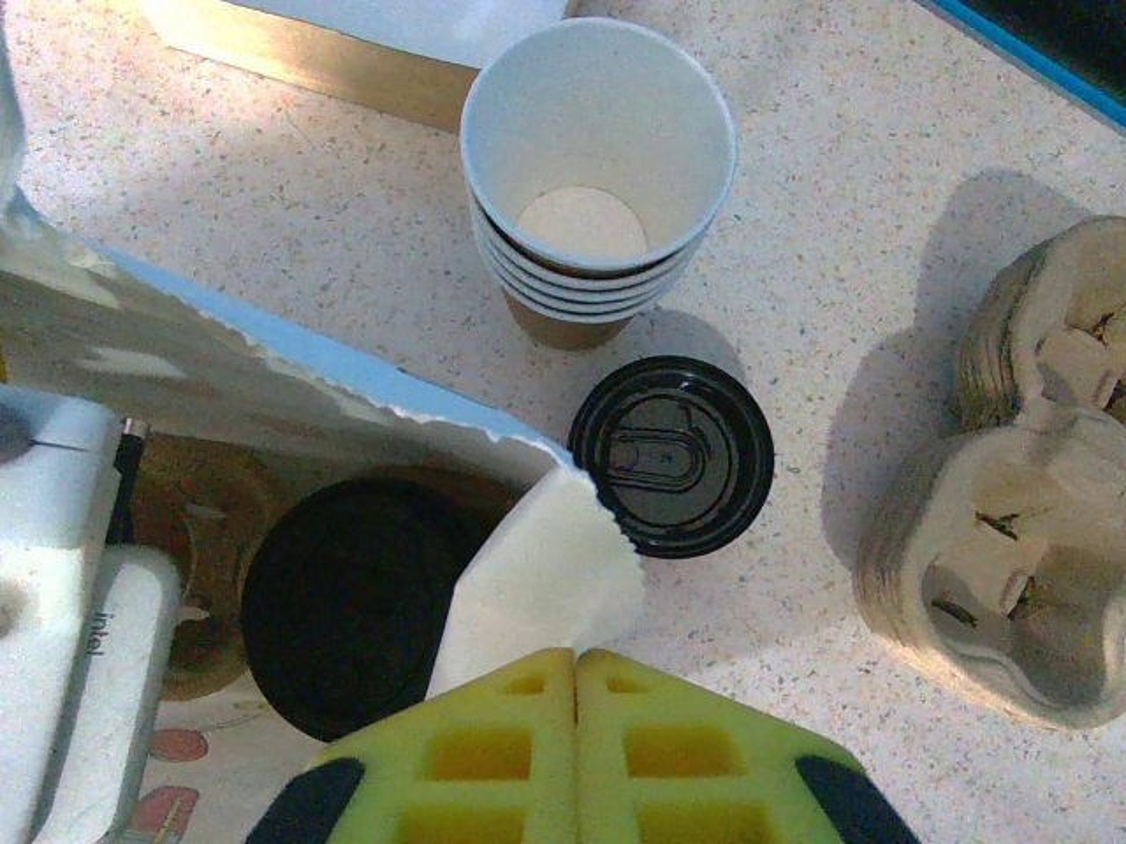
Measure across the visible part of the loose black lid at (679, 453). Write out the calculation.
Physical span ≈ 8.9 cm
Opposite edges: (624, 366), (733, 539)
Span in pixels = √((733 - 624)² + (539 - 366)²) = 204 px
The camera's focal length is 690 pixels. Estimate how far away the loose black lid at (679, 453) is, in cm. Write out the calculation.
Depth = focal length × physical span / span in pixels = 690 × 8.9 / 204 = 30.1 cm
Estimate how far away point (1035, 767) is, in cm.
32.7
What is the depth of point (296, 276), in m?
0.351
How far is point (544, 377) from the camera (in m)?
0.349
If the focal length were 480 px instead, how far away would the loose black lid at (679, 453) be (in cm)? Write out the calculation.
Depth = focal length × physical span / span in pixels = 480 × 8.9 / 204 = 20.9 cm
